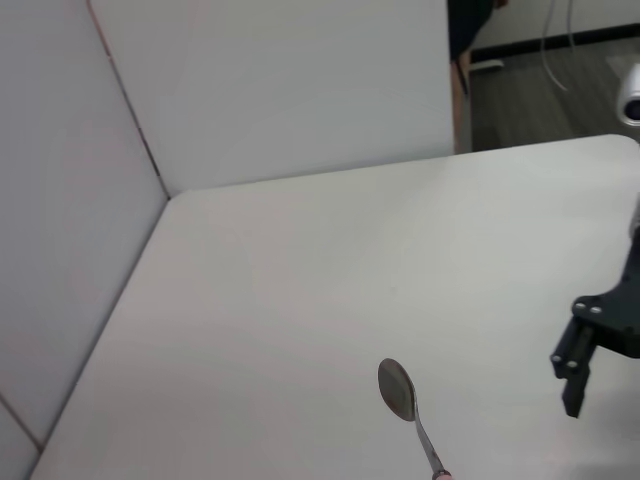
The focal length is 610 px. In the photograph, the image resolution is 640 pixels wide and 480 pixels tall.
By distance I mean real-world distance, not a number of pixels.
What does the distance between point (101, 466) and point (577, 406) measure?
380mm

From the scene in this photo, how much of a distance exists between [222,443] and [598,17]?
2125 mm

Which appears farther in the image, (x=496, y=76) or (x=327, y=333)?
(x=496, y=76)

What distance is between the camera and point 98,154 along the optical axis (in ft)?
2.337

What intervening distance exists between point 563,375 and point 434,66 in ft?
1.584

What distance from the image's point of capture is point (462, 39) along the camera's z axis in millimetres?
1342

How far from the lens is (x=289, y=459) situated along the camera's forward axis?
0.481m

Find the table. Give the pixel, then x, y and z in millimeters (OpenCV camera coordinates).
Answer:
(301,281), at (-13, 42, 652)

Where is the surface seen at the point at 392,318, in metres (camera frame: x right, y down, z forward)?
(0.075, 0.072, 0.579)

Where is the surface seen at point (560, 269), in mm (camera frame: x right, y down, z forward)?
(234, 25, 581)

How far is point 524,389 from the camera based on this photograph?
48.6cm

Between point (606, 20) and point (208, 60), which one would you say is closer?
point (208, 60)

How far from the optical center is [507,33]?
2161 mm

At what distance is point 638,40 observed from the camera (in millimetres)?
2105

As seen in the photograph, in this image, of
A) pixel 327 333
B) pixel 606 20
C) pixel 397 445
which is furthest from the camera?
pixel 606 20

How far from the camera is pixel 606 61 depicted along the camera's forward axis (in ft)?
6.664

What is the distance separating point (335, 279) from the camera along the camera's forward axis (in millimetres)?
641

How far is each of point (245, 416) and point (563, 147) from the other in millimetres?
498
